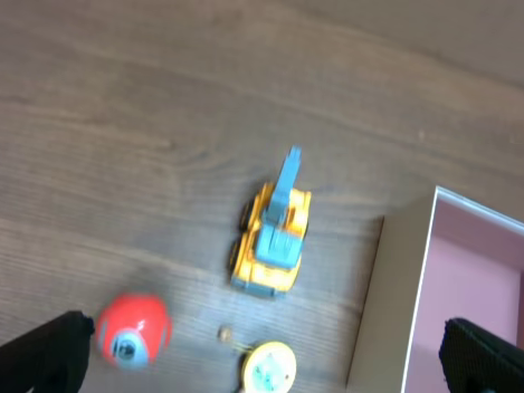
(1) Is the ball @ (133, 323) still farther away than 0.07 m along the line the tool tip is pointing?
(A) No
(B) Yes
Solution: B
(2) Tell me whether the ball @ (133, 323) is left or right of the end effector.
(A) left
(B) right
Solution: A
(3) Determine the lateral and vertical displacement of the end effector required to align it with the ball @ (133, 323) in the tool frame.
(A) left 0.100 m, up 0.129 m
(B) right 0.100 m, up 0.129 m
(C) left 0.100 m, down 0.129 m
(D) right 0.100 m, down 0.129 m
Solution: C
